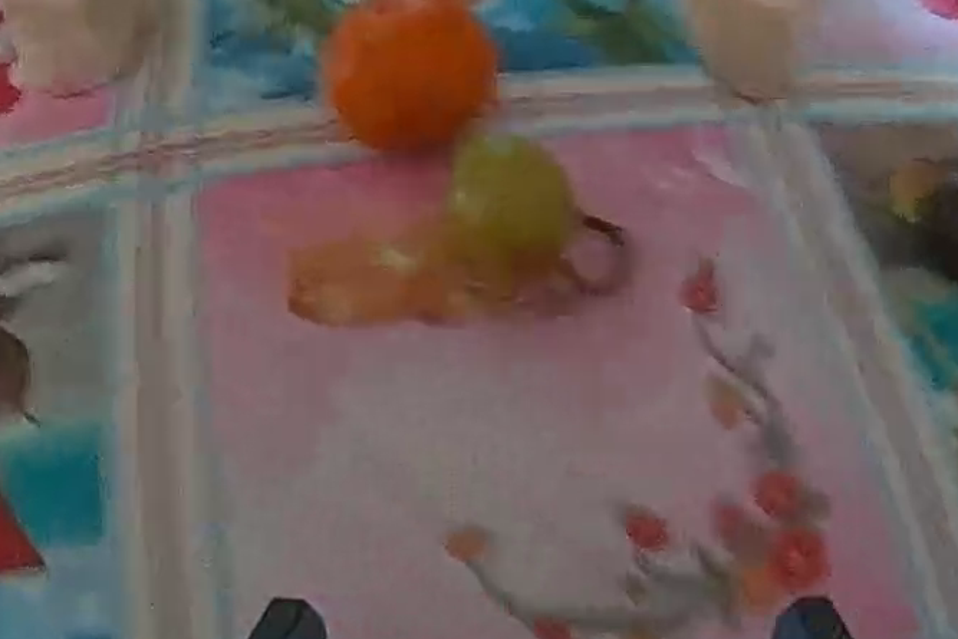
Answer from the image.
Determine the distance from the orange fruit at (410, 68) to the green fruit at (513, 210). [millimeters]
38 mm
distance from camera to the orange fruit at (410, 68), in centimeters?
17 cm
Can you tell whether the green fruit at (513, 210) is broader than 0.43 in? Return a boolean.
true
